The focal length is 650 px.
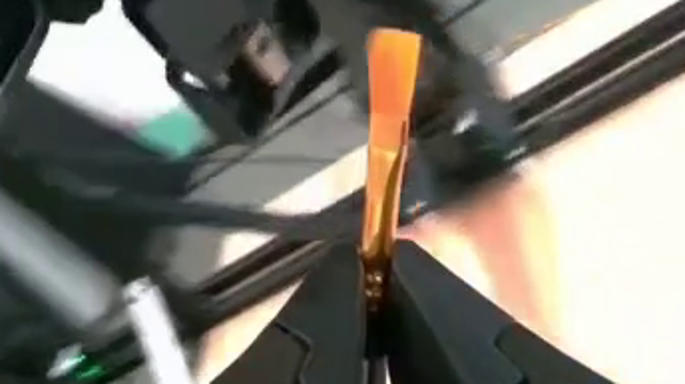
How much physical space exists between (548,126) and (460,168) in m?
0.088

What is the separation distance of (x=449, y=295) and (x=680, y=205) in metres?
0.451

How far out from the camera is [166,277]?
73.6cm

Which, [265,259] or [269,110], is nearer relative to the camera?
[269,110]

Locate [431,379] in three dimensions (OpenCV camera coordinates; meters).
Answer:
(0.010, 0.021, 0.073)

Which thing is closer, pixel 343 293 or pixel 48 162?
pixel 343 293

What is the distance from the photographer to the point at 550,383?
0.062m

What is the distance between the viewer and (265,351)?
68 mm

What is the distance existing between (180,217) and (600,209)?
400 mm

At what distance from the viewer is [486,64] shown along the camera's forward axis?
0.707 metres

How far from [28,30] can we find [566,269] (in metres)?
0.437

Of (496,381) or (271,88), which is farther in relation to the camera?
(271,88)

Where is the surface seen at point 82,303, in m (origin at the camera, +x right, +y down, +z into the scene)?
(-0.303, 0.129, 0.747)

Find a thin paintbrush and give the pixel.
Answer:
[383, 154]

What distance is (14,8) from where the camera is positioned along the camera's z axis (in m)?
0.152

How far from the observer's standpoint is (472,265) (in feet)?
1.861

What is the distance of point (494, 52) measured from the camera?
2.512 ft

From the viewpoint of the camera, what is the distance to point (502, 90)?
2.248 feet
